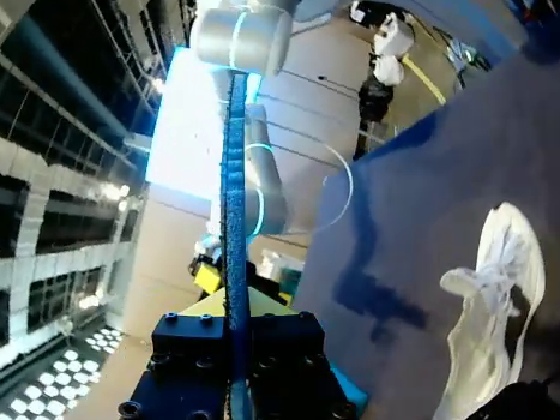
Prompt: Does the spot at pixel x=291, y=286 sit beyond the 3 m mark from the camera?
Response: no

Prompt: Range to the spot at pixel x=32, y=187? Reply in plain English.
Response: Seen from the camera, the spot at pixel x=32, y=187 lies at a depth of 2.67 m.

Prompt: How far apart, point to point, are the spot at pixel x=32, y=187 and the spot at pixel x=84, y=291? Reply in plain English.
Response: The estimated distance from the spot at pixel x=84, y=291 to the spot at pixel x=32, y=187 is 3.19 m.

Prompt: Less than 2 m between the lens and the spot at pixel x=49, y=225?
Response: no

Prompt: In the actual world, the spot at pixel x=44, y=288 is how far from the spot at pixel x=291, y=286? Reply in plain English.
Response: Measured in 3D, the distance from the spot at pixel x=44, y=288 to the spot at pixel x=291, y=286 is 5.04 m.

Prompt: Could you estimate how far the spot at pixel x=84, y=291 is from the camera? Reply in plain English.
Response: The z-distance from the camera to the spot at pixel x=84, y=291 is 4.64 m.

